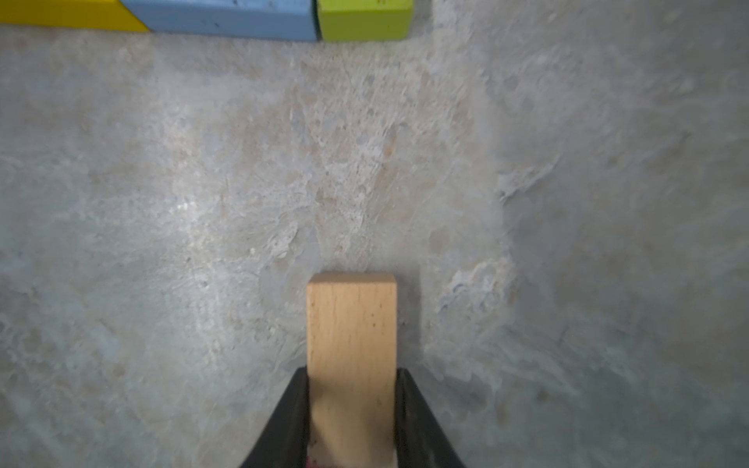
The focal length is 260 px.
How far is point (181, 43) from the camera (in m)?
0.097
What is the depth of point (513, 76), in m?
0.098
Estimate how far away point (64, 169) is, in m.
0.100
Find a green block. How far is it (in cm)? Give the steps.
Pixel: (352, 20)
Endpoints: (318, 20), (410, 20)
Apparent size = 410 - 318 = 92 px
True size ≈ 3.0 cm
Distance from the camera = focal length × true size / apparent size = 260 × 3.0 / 92 = 8.5 cm
